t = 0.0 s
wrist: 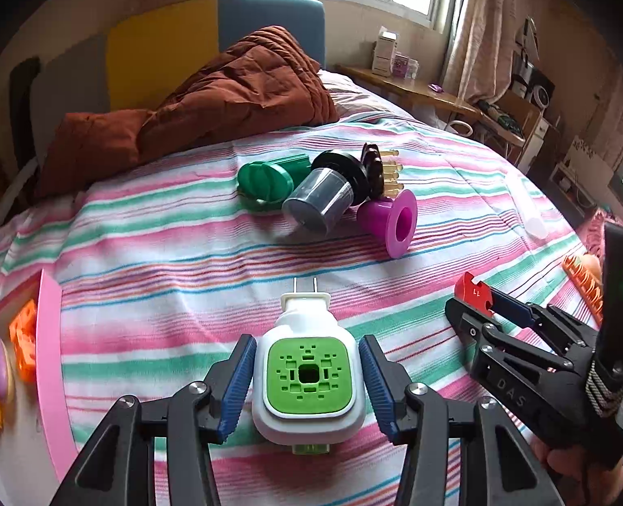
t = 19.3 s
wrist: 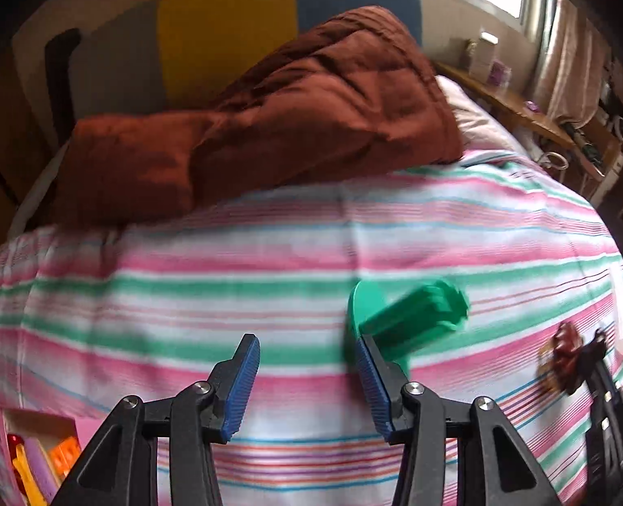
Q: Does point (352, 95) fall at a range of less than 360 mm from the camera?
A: yes
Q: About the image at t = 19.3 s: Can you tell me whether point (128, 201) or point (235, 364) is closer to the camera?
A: point (235, 364)
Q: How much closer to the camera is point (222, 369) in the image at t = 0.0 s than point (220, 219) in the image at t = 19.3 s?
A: 113 mm
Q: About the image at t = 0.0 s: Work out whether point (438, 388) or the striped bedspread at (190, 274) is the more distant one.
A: the striped bedspread at (190, 274)
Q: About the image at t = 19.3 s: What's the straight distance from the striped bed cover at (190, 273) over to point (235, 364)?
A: 99 mm
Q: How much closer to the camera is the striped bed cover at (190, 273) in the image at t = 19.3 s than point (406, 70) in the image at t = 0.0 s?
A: 764 mm
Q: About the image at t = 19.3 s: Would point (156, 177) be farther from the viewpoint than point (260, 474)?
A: yes
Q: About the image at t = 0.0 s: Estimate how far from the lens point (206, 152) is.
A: 280 mm
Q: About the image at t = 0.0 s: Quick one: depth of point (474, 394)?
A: 124 mm
